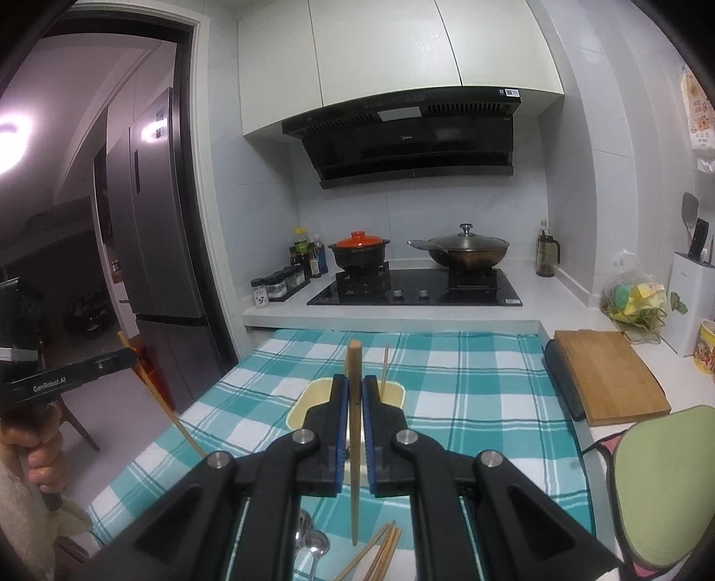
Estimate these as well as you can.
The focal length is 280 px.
The teal checked cloth appears at a camera distance of 20.5 inches.
The pot at [361, 250] is approximately 7.9 inches in width.
As the crow flies, the teal checked cloth at [480, 392] to the pot at [361, 250] is 26.4 inches.
The pot at [361, 250] is at a depth of 39.8 inches.
